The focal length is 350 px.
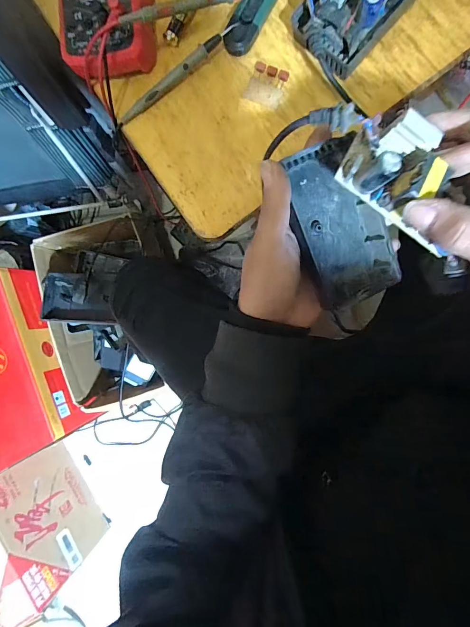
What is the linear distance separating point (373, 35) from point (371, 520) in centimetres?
42.3

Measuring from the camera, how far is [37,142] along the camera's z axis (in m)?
0.578

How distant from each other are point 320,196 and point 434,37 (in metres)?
0.199

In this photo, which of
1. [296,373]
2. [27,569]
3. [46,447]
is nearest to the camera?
[296,373]

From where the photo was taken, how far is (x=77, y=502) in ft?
3.101

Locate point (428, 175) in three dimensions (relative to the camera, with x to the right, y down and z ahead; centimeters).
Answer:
(12.1, -8.6, 21.8)

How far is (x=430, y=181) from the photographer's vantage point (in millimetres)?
216

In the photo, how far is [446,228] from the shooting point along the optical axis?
0.654 ft

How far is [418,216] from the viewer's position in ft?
0.691

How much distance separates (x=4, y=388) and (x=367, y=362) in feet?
2.125

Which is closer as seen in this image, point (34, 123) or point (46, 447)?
point (34, 123)

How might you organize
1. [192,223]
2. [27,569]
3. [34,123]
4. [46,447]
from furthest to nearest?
[27,569]
[46,447]
[34,123]
[192,223]

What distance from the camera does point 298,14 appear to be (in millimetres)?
317

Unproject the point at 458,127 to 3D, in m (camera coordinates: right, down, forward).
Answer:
(0.144, -0.120, 0.225)

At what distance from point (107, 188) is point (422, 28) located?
555 mm

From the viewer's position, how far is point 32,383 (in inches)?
27.79

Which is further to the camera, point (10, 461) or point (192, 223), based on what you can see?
point (10, 461)

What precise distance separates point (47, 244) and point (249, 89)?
2.163 ft

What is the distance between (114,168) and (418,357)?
650mm

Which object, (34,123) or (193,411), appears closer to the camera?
(193,411)

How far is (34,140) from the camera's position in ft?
1.886

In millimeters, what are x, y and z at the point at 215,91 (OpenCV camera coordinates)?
(-20, -227, 357)

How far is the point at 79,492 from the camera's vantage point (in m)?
0.966
